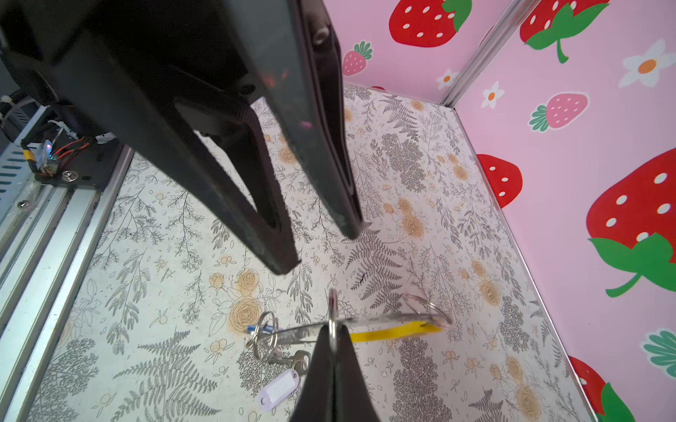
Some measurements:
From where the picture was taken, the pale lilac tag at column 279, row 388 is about 0.274 m away.
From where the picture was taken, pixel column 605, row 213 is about 0.402 m away.
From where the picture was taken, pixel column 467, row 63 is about 0.660 m away.
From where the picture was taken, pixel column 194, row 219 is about 0.341 m away.
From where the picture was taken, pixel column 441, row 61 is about 0.650 m away.
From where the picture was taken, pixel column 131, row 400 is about 0.239 m away.
